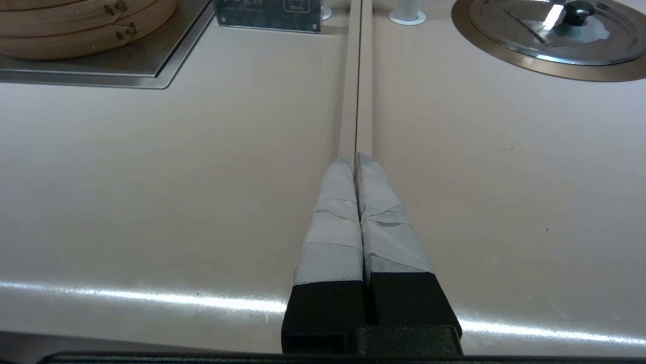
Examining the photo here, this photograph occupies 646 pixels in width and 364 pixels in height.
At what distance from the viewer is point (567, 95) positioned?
380 millimetres

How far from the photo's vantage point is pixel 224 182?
28.7cm

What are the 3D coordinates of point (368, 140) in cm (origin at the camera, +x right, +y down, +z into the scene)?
(3.9, -4.0, 29.0)

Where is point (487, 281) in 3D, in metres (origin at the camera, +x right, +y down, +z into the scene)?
(0.119, 0.069, 0.237)

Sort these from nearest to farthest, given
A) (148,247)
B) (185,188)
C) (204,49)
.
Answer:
(148,247), (185,188), (204,49)

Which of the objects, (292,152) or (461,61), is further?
(461,61)

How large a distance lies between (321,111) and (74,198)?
0.238m

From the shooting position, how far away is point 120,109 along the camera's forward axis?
347 mm

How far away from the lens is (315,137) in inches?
12.72

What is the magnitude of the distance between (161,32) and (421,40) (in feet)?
1.171

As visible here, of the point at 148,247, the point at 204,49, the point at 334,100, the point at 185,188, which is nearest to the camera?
the point at 148,247

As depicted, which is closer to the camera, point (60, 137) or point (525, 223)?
point (525, 223)

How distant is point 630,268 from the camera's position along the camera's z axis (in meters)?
0.243

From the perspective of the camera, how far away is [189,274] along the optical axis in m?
0.233

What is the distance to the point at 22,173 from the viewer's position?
0.955 ft

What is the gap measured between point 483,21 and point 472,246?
39.2cm

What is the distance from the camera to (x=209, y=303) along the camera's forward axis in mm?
221

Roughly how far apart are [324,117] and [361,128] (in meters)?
0.057

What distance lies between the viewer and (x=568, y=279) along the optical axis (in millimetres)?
238

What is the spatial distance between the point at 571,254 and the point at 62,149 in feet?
1.480

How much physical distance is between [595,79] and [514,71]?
0.094 meters

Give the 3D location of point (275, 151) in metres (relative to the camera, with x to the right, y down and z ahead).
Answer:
(-0.046, -0.033, 0.311)

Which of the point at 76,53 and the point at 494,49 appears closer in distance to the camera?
the point at 76,53
